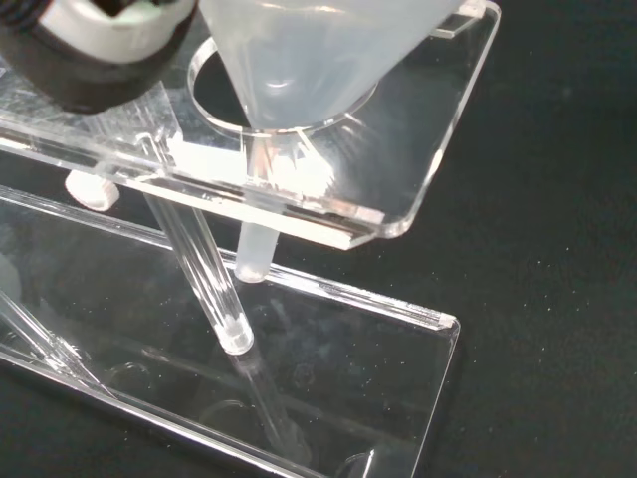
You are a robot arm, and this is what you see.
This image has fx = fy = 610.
estimated depth of the point at (408, 346): 12 inches.
estimated depth of the point at (98, 440): 11 inches.
estimated depth of the point at (100, 358): 12 inches.
estimated depth of the point at (49, 407): 12 inches.
estimated depth of the point at (13, 202): 15 inches.
